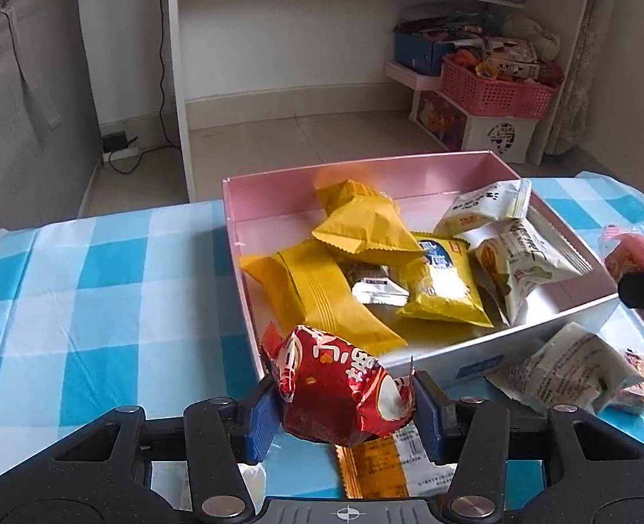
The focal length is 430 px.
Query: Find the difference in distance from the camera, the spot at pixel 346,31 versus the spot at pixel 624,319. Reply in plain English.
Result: Close to 0.848m.
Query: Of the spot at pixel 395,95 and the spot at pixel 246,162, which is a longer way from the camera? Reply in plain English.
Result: The spot at pixel 395,95, it's more distant.
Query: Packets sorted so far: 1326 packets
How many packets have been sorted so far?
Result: A total of 1326 packets have been sorted so far.
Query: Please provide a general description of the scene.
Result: A gripper holds a wrapped item above a table, in front of an open pink box containing several packaged snacks. Further packets lie on the table outside the box. In the background, there are a tiled floor, pale walls and storage containers filled with assorted items.
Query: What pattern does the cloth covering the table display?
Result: The cloth displays a checked pattern in blue and white.
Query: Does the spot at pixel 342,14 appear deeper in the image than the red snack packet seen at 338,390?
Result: yes
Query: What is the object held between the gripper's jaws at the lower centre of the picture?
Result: A red snack packet
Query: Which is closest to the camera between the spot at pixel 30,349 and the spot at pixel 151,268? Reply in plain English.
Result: The spot at pixel 30,349 is closest.
